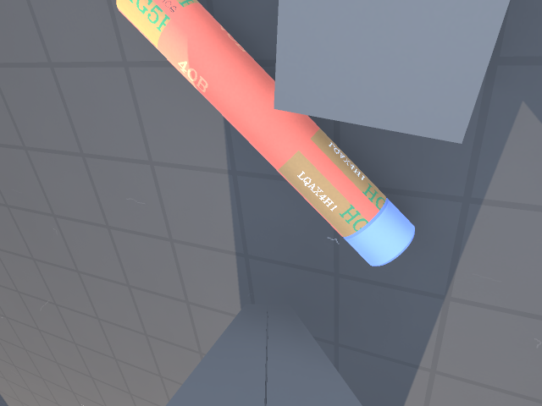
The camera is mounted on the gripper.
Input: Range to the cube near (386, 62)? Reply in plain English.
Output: From where the picture was taken, the cube near (386, 62) is about 6.9 centimetres away.
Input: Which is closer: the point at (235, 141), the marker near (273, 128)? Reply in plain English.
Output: Checking the point at (235, 141) against the marker near (273, 128), the one with less depth is the marker near (273, 128).
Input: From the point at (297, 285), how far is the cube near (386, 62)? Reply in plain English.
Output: The 3D distance between the point at (297, 285) and the cube near (386, 62) comes to 10.9 centimetres.
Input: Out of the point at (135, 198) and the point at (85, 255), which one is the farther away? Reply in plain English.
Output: Comparing the point at (85, 255) and the point at (135, 198), the more distant object is the point at (85, 255).
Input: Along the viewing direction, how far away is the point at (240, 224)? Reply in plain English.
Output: Along the camera's viewing axis, the point at (240, 224) is 15.6 centimetres out.
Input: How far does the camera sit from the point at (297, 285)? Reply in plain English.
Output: The range from the camera to the point at (297, 285) is 16.0 centimetres.
